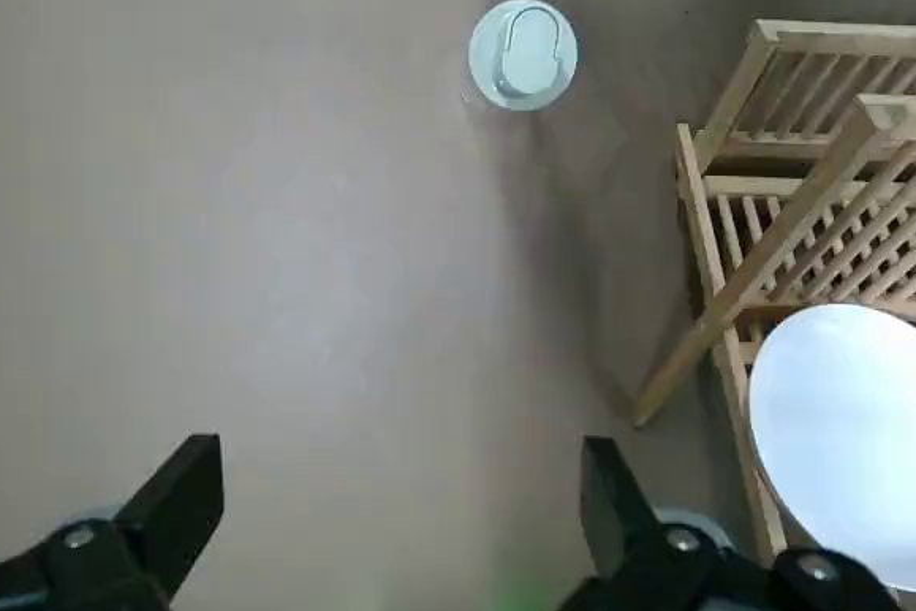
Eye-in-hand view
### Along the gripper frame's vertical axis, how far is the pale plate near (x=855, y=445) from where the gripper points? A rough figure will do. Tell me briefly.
The gripper should go 12 centimeters down.

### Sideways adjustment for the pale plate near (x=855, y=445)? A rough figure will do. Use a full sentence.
The left-right offset of the pale plate near (x=855, y=445) with respect to the end effector is 30 centimeters right.

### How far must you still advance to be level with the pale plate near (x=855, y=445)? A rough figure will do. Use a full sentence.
Counting only the direction the gripper points, the pale plate near (x=855, y=445) is ahead of the jaw tips by 26 centimeters.

